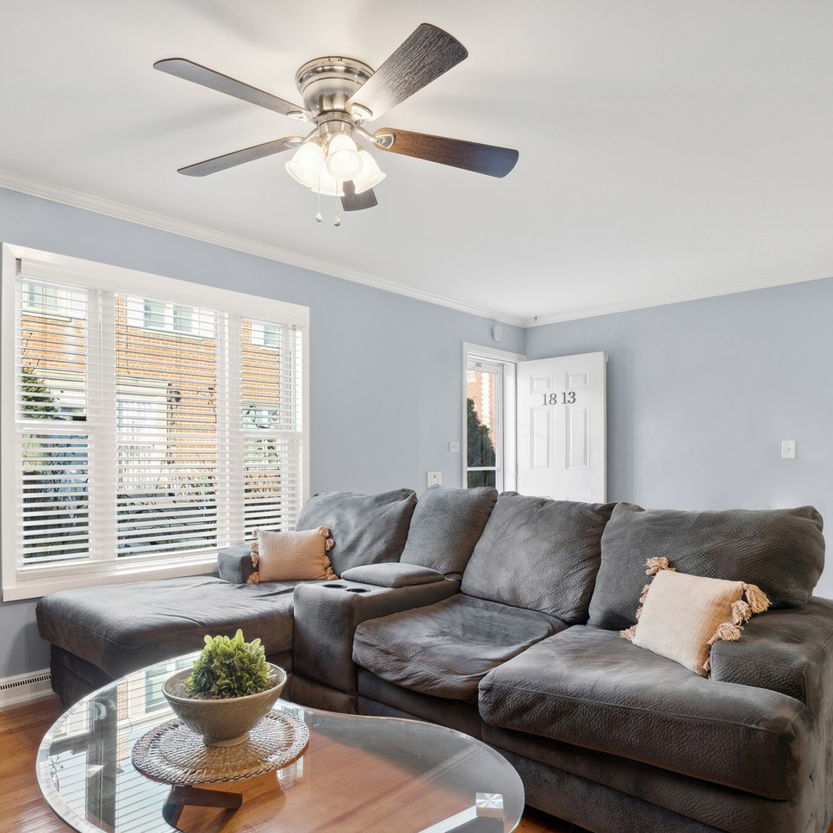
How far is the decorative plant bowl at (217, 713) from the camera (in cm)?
136.3
